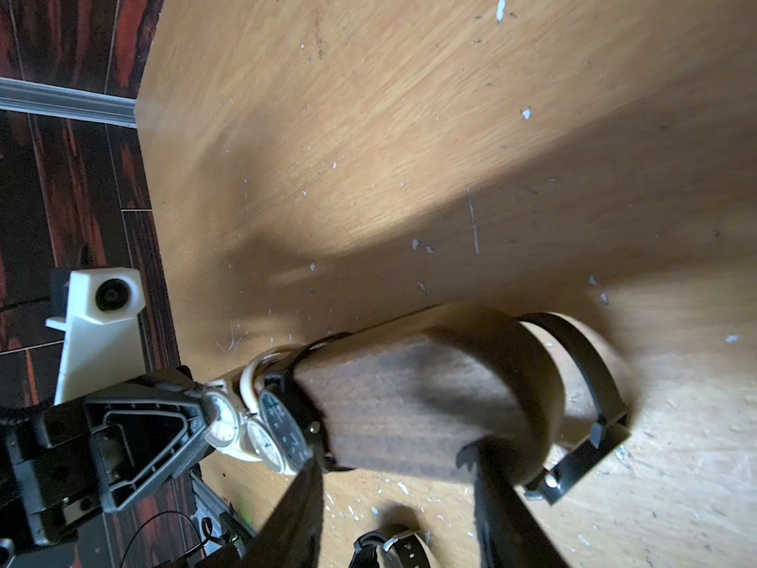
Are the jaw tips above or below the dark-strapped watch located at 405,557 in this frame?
above

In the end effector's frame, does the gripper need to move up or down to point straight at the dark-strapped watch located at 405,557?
down

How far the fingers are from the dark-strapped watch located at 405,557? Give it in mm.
176 millimetres

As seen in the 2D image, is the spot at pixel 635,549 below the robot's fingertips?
yes

